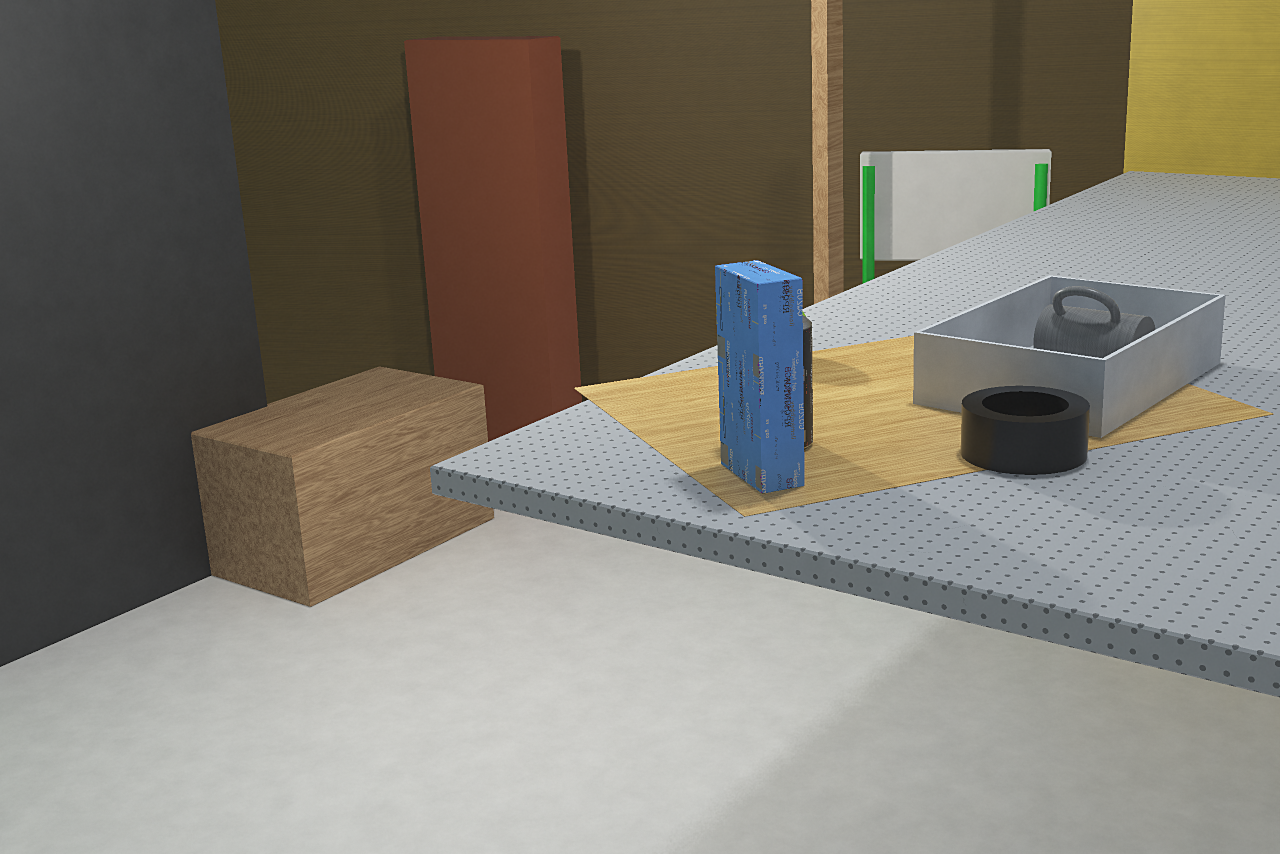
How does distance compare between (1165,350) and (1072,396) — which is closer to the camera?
(1072,396)

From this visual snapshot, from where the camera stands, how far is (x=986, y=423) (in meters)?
1.297

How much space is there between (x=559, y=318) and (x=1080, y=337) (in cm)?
232.7

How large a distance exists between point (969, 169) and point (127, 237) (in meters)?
1.826

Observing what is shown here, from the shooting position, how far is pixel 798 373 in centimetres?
125.7

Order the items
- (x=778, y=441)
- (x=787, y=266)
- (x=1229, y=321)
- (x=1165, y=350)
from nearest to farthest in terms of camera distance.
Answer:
(x=778, y=441) < (x=1165, y=350) < (x=1229, y=321) < (x=787, y=266)

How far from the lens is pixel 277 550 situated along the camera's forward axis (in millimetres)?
3188

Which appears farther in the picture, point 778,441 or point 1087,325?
point 1087,325

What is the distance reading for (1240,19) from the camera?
2.661 meters

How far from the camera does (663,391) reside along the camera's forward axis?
158.4 centimetres

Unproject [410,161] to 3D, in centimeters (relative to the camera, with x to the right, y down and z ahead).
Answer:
(-65.4, -75.7, 421.7)

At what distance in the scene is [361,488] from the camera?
3.245 metres

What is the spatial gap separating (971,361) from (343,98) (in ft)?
10.230

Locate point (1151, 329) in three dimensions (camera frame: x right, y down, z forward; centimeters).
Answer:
(53.3, -10.2, 154.1)

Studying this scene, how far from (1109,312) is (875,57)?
2.447 meters

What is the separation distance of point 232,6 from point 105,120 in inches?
53.00

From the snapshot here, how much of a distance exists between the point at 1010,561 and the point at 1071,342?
499 millimetres

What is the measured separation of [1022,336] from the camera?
1.656 metres

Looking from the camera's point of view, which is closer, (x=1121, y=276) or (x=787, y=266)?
(x=1121, y=276)

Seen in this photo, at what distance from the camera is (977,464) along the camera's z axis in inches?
51.85

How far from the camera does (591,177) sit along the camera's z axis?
13.491 ft

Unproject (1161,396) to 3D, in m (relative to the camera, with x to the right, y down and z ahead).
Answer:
(0.520, -0.030, 1.476)

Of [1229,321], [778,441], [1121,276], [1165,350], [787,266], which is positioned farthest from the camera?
[787,266]
